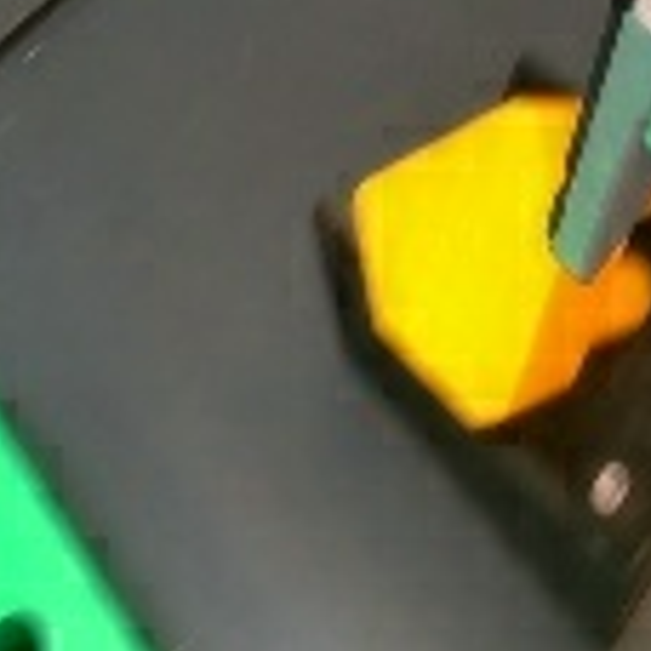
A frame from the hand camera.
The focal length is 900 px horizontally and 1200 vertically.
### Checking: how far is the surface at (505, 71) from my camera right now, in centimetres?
Looks like 37.9 centimetres.

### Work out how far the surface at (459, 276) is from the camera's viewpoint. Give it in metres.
Around 0.245 metres.

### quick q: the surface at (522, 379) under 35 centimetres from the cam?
yes

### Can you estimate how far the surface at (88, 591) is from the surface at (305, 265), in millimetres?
That's roughly 132 millimetres.

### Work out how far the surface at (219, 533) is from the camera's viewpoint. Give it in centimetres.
It's 32.6 centimetres away.

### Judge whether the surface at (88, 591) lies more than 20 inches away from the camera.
no

